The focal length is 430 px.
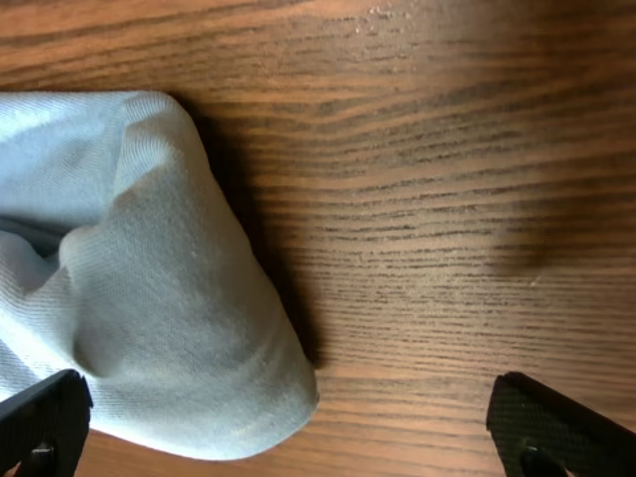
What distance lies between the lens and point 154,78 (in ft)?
0.36

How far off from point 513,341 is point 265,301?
0.231 ft

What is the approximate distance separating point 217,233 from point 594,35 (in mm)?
86

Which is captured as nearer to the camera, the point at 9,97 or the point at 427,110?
the point at 427,110

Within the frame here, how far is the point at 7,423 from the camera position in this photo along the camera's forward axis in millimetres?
66

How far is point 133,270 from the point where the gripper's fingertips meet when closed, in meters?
0.04

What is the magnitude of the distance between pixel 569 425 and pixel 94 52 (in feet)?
0.44

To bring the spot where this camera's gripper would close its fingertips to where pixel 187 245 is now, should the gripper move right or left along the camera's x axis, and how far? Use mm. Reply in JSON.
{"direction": "left", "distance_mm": 24}

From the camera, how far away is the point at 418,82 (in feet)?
0.31

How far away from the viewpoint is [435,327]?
0.424 ft

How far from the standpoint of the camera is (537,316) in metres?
0.12

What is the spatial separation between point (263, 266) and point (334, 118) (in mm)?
54

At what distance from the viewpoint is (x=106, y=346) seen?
0.10 m

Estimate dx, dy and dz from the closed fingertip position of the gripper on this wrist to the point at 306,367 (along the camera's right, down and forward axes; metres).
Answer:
(0.003, 0.006, 0.040)

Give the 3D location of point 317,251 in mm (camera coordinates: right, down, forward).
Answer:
(0, 4, 126)

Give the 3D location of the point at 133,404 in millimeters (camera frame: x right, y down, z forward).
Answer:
(-48, 43, 108)

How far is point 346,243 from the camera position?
4.80 inches

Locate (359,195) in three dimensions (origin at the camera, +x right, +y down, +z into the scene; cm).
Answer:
(1.1, -1.1, 11.3)

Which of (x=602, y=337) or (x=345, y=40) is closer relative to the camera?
(x=345, y=40)

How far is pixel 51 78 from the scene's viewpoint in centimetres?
12.0

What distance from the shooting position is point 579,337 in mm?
117

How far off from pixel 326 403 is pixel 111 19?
0.471ft

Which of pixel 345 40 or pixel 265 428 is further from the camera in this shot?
pixel 265 428

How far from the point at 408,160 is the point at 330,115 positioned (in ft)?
0.07

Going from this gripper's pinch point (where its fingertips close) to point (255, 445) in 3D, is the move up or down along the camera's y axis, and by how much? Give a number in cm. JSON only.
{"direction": "down", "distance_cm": 2.6}
